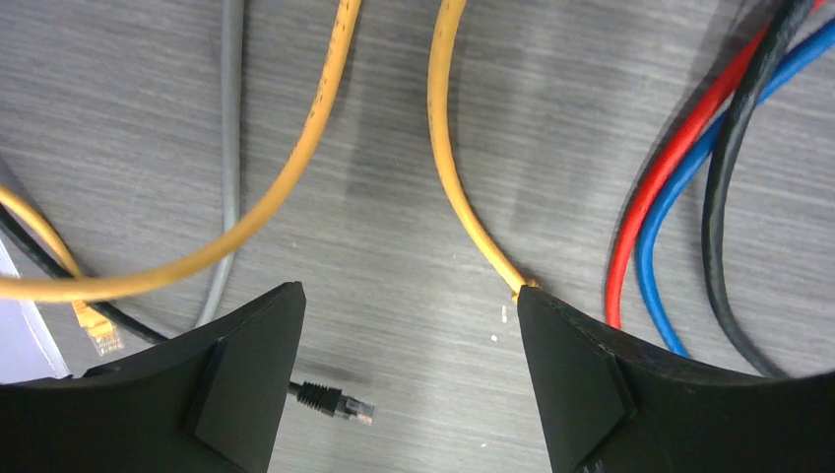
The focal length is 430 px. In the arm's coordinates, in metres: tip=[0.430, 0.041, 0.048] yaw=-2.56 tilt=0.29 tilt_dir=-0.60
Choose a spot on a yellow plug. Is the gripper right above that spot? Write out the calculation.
Yellow plug: at (99, 329)
Spot straight below the gripper: (418, 236)
Gap right in the image ≈ -0.165 m
Gap up in the image ≈ -0.064 m
Image right, in the arm's axes = (cos(yaw), sin(yaw)) = (cos(-2.56), sin(-2.56)) = (-0.836, -0.549)
Image up, in the arm's axes = (-sin(yaw), cos(yaw)) = (0.549, -0.836)
Move = gap right × image right + gap up × image up = -0.165 × (-0.836, -0.549) + (-0.064) × (0.549, -0.836) = (0.103, 0.144) m
Goal = tip + move = (0.430, 0.041) + (0.103, 0.144) = (0.533, 0.185) m
Distance to move = √(0.103² + 0.144²) = 0.177 m
Lined up (within 0.02 m)? 0.177 ≥ 0.02, so no
